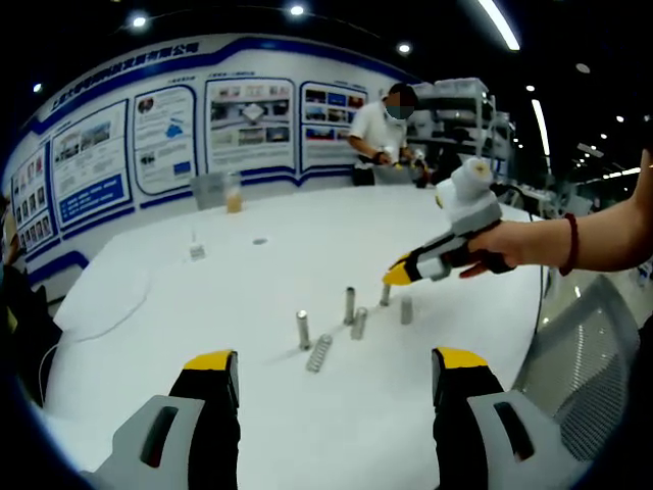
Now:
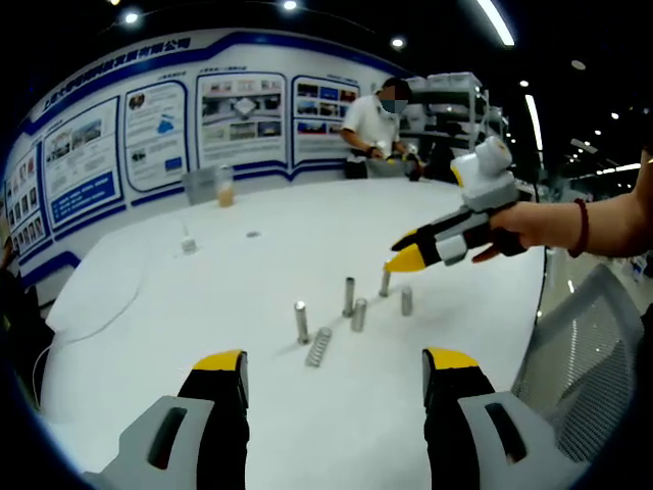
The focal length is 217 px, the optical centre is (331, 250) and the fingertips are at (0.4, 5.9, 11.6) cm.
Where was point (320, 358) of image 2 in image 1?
[320, 363]
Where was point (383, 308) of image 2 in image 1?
[383, 317]
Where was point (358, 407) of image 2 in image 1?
[355, 411]
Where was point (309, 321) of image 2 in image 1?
[311, 328]
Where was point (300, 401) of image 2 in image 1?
[299, 403]
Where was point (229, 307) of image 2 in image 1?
[233, 312]
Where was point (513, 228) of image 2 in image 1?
[495, 249]
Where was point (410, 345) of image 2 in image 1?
[409, 353]
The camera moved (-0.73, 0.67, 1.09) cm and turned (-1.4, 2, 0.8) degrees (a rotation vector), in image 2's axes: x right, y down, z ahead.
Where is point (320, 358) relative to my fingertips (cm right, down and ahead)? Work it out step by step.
Match in image 1: (320, 363)
Lens distortion: small
Corrected for the turn = (320, 363) rotated by (1.4, -2, -0.8) degrees = (314, 357)
Parallax in x = 314 − 320 = -6 px, too small to triangulate
Depth by eye ≈ 22.3 cm
Right of the camera ≈ -1.3 cm
Down from the camera ≈ 12.2 cm
Offset = (right, down, depth) − fingertips = (-1.3, 12.2, 22.3) − (0.4, 5.9, 11.6) = (-1.7, 6.3, 10.7) cm
Is that point where the fingertips would close? no
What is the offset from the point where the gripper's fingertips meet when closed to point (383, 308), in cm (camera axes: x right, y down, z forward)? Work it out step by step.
Match in image 1: (383, 317)
Lens distortion: small
Corrected for the turn = (383, 317) rotated by (1.4, -2, -0.8) degrees = (376, 310)
Parallax in x = 376 − 383 = -7 px, too small to triangulate
Depth by eye ≈ 29.8 cm
Right of the camera ≈ 7.4 cm
Down from the camera ≈ 8.5 cm
Offset = (right, down, depth) − fingertips = (7.4, 8.5, 29.8) − (0.4, 5.9, 11.6) = (7.0, 2.6, 18.2) cm
Is that point where the fingertips would close? no
